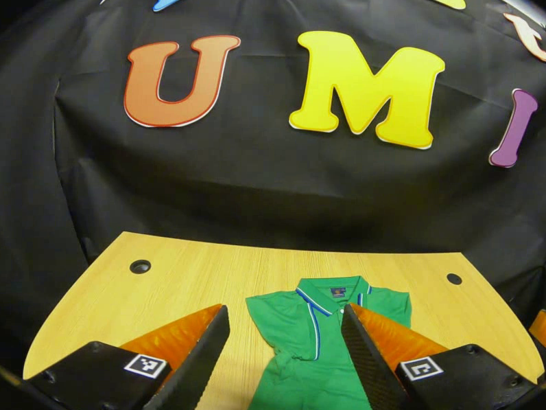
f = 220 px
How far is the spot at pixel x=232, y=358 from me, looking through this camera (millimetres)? Around 268 millimetres.
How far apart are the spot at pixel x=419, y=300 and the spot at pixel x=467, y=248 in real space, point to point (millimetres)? Just about 392 millimetres.
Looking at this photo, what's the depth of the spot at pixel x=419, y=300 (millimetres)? 372 millimetres.
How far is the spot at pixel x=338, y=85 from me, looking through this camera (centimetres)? Roughly 38.9 centimetres.
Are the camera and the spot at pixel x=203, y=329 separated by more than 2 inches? yes
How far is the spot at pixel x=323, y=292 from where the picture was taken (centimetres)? I'd say 42.3 centimetres.
